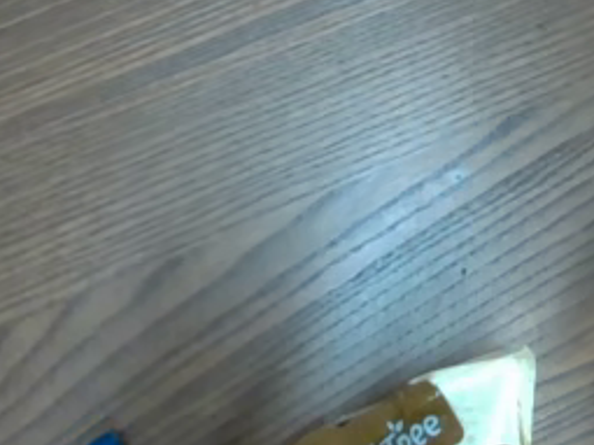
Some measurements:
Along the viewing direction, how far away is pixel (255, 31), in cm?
The depth is 38.2 centimetres.
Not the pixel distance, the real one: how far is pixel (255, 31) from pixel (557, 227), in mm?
179 millimetres
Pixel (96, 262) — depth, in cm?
It's roughly 36.9 centimetres from the lens.
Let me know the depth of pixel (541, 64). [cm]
It's about 37.5 centimetres away.
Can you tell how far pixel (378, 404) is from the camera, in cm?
It's 32.9 centimetres away.
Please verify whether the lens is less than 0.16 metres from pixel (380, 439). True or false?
false
